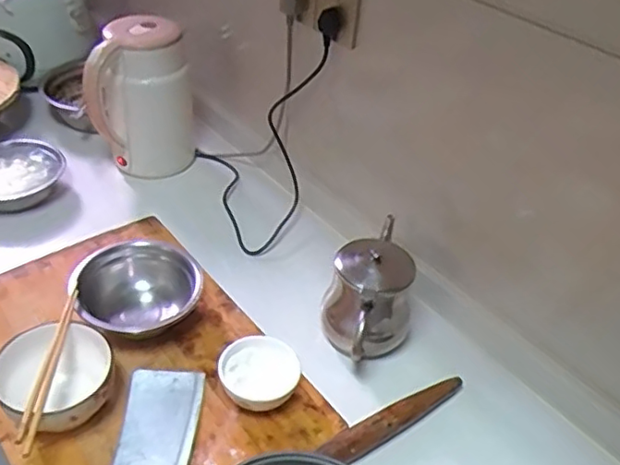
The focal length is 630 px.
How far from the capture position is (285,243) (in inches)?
40.69

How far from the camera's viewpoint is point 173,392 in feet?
2.543

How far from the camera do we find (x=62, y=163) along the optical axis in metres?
1.066

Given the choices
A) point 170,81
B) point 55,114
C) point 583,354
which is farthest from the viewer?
point 55,114

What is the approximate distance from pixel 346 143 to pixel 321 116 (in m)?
0.088

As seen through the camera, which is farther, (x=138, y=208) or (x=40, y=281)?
(x=138, y=208)

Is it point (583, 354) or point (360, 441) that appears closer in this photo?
point (360, 441)

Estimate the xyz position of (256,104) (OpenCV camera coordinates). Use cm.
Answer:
(-10.0, -23.8, 118.2)

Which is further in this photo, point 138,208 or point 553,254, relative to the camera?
point 138,208

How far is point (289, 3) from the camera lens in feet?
3.134

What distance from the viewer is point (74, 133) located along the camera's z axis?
1244mm

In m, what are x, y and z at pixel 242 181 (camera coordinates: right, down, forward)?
(-0.126, -0.095, 1.177)

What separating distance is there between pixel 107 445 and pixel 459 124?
897 mm

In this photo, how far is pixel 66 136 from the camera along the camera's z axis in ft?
4.056

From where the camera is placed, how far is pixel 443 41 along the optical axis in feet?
3.867

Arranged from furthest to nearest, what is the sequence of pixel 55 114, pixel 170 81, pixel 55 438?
pixel 55 114 > pixel 170 81 > pixel 55 438

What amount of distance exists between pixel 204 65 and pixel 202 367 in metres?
0.539

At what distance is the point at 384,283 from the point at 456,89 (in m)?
0.589

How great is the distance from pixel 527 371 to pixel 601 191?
28.7cm

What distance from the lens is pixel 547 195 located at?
3.169 ft

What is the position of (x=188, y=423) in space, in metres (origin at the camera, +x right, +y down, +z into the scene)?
(-0.144, 0.229, 0.738)

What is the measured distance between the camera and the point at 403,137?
4.121 ft

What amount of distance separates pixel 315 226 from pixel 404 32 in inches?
15.06
